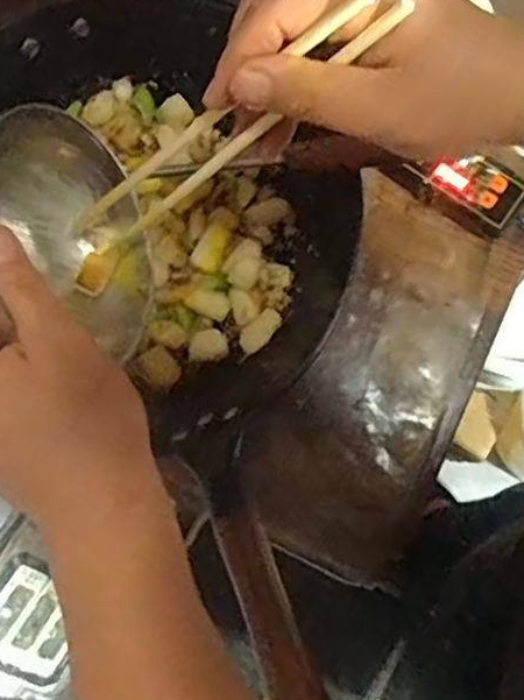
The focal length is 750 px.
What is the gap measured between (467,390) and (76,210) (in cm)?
38.1

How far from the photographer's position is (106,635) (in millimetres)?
311

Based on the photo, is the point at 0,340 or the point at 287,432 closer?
the point at 0,340

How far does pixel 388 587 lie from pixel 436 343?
0.683 feet

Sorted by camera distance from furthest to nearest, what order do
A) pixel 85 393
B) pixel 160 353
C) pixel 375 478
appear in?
pixel 375 478 → pixel 160 353 → pixel 85 393

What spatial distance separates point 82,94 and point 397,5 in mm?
371

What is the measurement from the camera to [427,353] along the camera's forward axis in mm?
652

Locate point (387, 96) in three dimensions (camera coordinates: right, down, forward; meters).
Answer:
(0.049, -0.099, 0.280)

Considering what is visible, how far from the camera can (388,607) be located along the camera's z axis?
63.8 cm

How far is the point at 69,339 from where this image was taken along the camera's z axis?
0.322m

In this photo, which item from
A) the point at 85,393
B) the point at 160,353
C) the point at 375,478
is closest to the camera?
the point at 85,393

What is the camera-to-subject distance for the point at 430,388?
649 millimetres

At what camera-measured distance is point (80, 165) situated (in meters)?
0.412

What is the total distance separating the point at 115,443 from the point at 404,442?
1.222 feet

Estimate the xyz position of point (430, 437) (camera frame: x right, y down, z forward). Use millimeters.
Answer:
(143, 72, 642)

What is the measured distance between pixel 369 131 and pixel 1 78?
1.231 ft

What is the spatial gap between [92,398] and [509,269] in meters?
0.462

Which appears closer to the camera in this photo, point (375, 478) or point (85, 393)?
point (85, 393)

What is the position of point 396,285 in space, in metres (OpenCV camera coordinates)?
(0.119, -0.058, 0.657)

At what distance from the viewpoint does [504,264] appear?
665 millimetres

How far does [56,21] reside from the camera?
1.751 ft

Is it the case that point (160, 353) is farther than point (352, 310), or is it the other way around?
point (352, 310)

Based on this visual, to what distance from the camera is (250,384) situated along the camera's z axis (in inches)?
25.57
